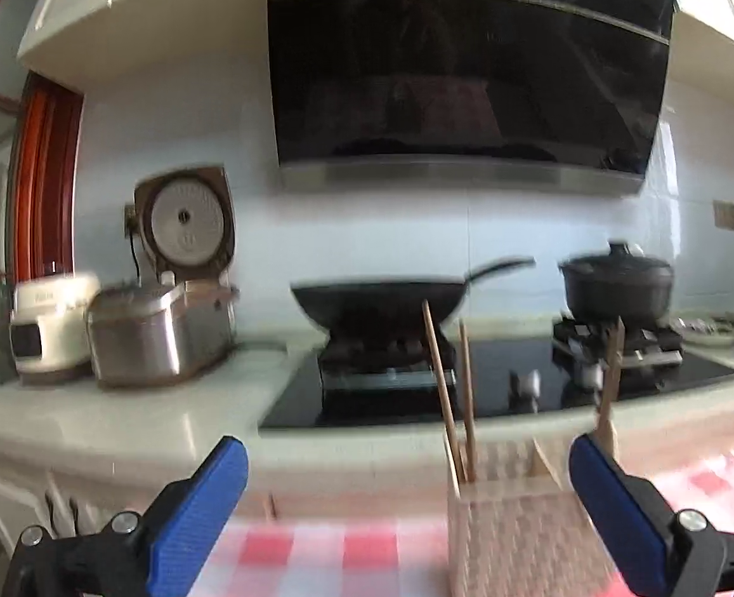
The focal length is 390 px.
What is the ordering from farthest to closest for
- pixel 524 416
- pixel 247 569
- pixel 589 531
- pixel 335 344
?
pixel 335 344 > pixel 524 416 > pixel 247 569 > pixel 589 531

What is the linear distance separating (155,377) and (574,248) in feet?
3.333

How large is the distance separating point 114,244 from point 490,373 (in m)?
1.047

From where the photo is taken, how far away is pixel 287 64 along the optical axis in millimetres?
688

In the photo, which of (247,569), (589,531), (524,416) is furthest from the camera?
(524,416)

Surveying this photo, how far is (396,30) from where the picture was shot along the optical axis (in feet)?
2.128

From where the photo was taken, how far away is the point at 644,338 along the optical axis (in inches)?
22.60

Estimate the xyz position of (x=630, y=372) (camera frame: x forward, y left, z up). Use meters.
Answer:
(0.549, -0.447, -0.120)

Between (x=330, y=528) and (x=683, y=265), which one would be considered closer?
(x=330, y=528)

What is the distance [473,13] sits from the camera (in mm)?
615

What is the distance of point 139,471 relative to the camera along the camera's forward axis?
0.375 meters

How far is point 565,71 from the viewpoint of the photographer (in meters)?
0.671

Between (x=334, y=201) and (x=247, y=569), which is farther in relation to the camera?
(x=334, y=201)

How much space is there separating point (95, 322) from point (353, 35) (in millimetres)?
711

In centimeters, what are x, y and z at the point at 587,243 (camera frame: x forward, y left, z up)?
(93.6, -59.2, 16.0)

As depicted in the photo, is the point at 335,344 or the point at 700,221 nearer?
the point at 335,344

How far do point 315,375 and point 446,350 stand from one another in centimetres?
22.8

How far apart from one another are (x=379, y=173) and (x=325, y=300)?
421 millimetres

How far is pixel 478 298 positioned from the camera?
3.152 ft

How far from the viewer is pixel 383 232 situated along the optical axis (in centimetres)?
94.6

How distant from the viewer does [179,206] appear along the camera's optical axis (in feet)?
2.714

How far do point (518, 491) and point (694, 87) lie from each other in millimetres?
1479

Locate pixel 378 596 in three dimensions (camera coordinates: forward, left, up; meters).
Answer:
(0.278, -0.003, -0.265)
